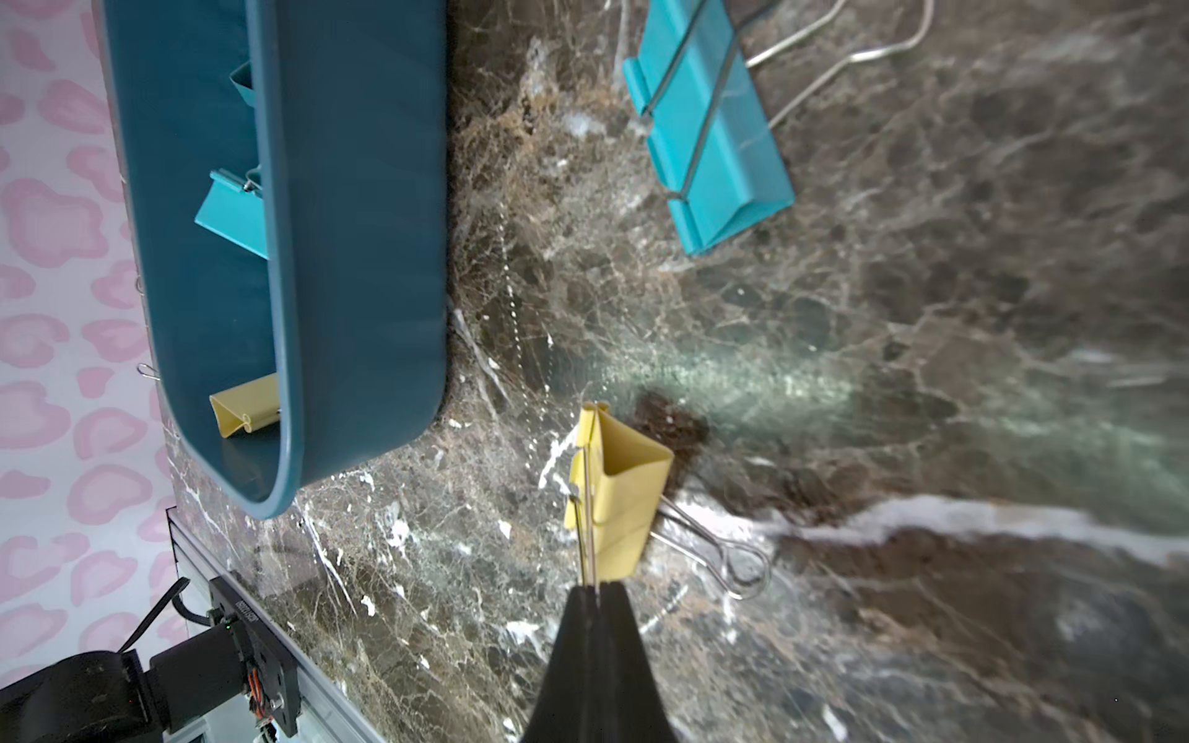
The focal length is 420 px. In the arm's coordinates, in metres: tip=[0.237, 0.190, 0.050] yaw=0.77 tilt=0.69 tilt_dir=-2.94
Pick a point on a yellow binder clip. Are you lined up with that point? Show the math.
Yellow binder clip: at (621, 490)
Spot straight below the gripper: (669, 535)
Offset right in the picture ≈ -0.003 m
Offset up in the picture ≈ 0.020 m
Picture right, in the arm's axes = (cos(yaw), sin(yaw)) = (cos(0.77), sin(0.77)) = (0.718, 0.696)
Picture up, in the arm's axes = (-sin(yaw), cos(yaw)) = (-0.696, 0.718)
Move = offset right × picture right + offset up × picture up = -0.003 × (0.718, 0.696) + 0.020 × (-0.696, 0.718) = (-0.016, 0.012) m
Goal = tip + move = (0.237, 0.190) + (-0.016, 0.012) = (0.221, 0.202) m
Length of the move = √((-0.016)² + 0.012²) = 0.02000 m
Lined up (within 0.02 m)? 0.02000 ≥ 0.02, so no
